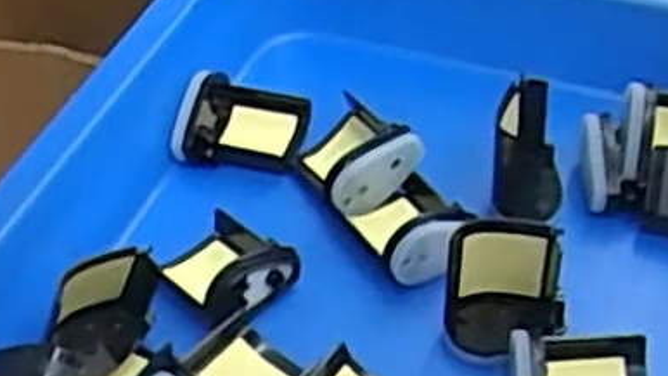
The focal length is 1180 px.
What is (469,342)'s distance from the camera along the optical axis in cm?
35.5

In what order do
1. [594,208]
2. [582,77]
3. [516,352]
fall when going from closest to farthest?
[516,352] < [594,208] < [582,77]

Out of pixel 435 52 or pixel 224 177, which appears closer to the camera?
pixel 224 177

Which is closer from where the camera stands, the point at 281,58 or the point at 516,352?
the point at 516,352

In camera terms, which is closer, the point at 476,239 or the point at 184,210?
the point at 476,239

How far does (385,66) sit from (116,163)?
0.118 meters

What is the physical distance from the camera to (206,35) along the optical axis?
0.447 metres

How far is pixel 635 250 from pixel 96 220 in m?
0.184

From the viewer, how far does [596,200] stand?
39.6 centimetres

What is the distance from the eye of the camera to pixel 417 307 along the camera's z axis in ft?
1.216

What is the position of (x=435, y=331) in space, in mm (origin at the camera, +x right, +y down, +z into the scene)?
(31, 44, 361)

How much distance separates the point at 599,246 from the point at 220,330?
132 mm

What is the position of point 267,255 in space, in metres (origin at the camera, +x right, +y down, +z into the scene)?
(-0.021, 0.021, 0.367)

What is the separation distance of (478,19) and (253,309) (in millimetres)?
153

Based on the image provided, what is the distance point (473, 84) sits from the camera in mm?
462

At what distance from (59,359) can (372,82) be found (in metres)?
0.194

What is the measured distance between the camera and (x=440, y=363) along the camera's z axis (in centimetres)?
35.3

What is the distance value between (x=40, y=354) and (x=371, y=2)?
0.672 feet

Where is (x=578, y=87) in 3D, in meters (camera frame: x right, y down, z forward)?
(0.092, -0.037, 0.445)

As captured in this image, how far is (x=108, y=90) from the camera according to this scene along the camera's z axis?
40.3 cm

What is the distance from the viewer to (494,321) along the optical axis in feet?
1.162

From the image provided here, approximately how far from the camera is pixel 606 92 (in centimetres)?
43.9

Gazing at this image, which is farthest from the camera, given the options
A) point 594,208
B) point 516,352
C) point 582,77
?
point 582,77
